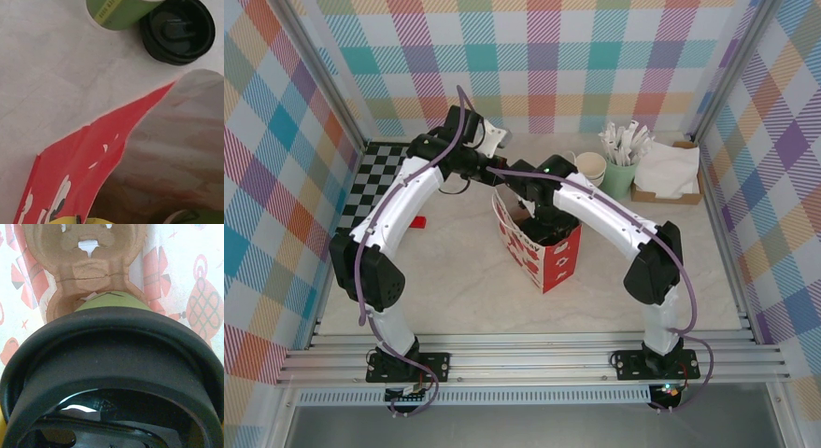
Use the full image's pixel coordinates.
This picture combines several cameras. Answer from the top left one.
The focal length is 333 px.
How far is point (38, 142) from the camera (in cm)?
34.4
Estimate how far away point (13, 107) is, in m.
0.344
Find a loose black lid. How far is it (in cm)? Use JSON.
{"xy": [178, 28], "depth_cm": 40.4}
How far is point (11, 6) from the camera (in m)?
0.367
